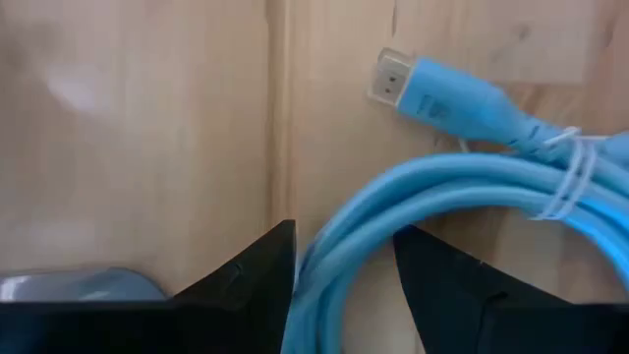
What's farther from the viewpoint: point (71, 229) or point (425, 306)? Reply in plain English. -> Point (71, 229), by depth.
How far are point (425, 306) and point (235, 23) from each other? No need to be exact. Reply in plain English. -> I get 11 centimetres.
ok so point (417, 334) and point (432, 304), which one is further away from the camera in this shot
Reply in plain English. -> Point (417, 334) lies farther out.
Not the pixel distance, the real one: how far is point (71, 229) from point (432, 304)? No need to be exact. Reply in plain English. -> That's roughly 14 centimetres.
If I'm looking through this camera, how far away is point (235, 23)? No need to be exact. Reply in plain English. -> About 11 centimetres from the camera.
